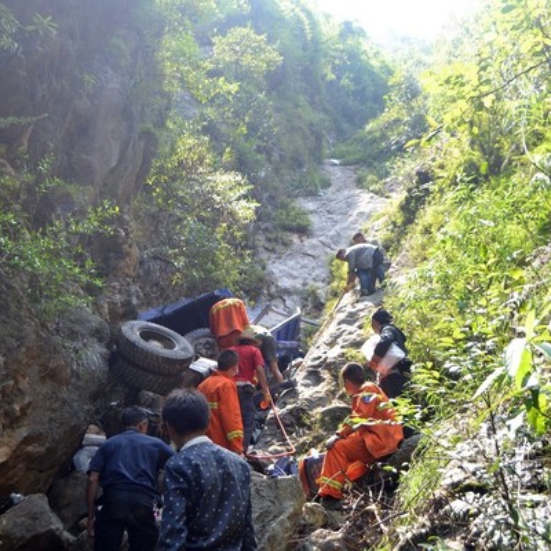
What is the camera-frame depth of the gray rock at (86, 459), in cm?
652.0
